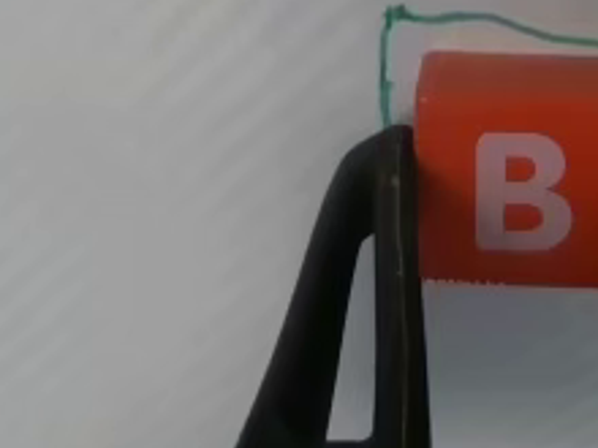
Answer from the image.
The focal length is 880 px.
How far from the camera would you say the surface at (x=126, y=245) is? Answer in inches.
~5.8 inches

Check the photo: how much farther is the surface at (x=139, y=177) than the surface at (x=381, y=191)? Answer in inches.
~1.2 inches

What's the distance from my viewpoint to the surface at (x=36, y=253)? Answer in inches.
~6.0 inches

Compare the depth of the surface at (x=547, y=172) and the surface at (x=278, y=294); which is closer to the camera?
The surface at (x=547, y=172)

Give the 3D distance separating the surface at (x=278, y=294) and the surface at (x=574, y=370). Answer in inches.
~2.0 inches

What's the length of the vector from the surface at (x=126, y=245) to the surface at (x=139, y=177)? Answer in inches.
~0.5 inches

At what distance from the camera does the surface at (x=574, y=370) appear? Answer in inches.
~5.7 inches

